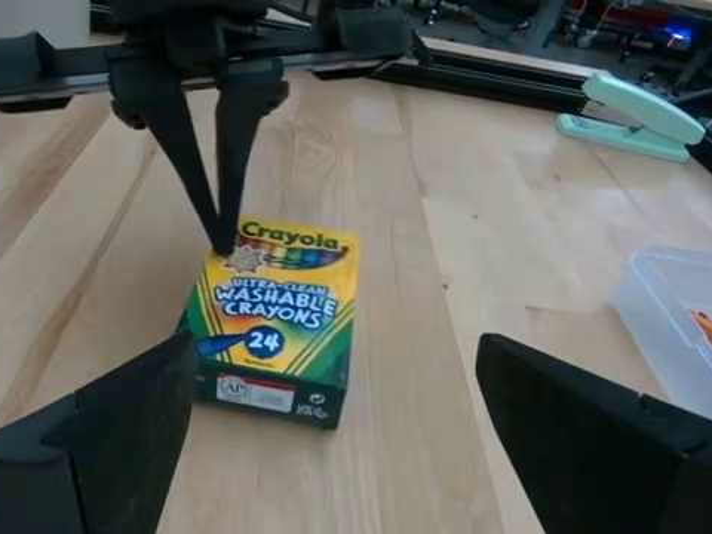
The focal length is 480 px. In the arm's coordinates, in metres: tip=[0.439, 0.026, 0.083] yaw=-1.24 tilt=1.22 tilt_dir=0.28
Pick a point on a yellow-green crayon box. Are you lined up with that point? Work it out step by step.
Yellow-green crayon box: pixel (269, 309)
Spot straight below the gripper: (285, 517)
Gap right in the picture ≈ -0.011 m
Gap up in the picture ≈ 0.069 m
Picture right, in the arm's axes = (cos(yaw), sin(yaw)) = (cos(-1.24), sin(-1.24)) = (0.325, -0.946)
Picture up, in the arm's axes = (-sin(yaw), cos(yaw)) = (0.946, 0.325)
Move = gap right × picture right + gap up × picture up = -0.011 × (0.325, -0.946) + 0.069 × (0.946, 0.325) = (0.062, 0.033) m
Goal = tip + move = (0.439, 0.026) + (0.062, 0.033) = (0.501, 0.059) m
Distance to move = √(0.062² + 0.033²) = 0.070 m
Lined up (within 0.02 m)? 0.070 ≥ 0.02, so no
